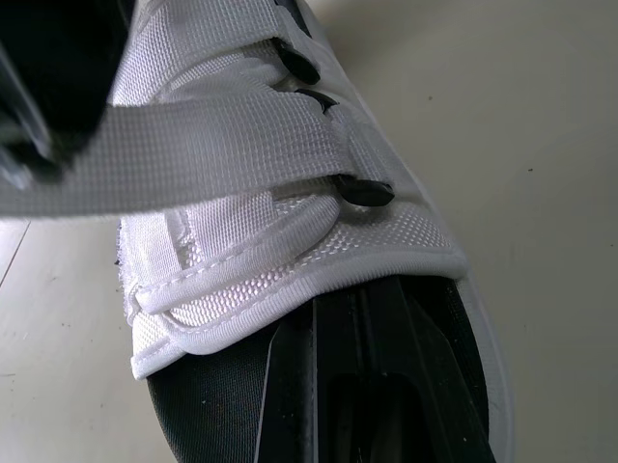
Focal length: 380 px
### Distance of the spot at pixel (155, 117) from the lens?
6.7 centimeters

### Tell me the distance between the camera and the spot at pixel (250, 131).
6.9 centimeters

### whether the spot at pixel (310, 74) is farther from the viewer than the spot at pixel (321, 218)
Yes

### Please compute the straight-line distance between the spot at pixel (250, 131) and the spot at pixel (203, 296).
3.5 centimeters

### Estimate how far from the lens the spot at pixel (134, 113) is.
6.7 centimeters

### What is the Euclidean distance between the spot at pixel (134, 113) and the spot at pixel (321, 218)?
3.8 centimeters

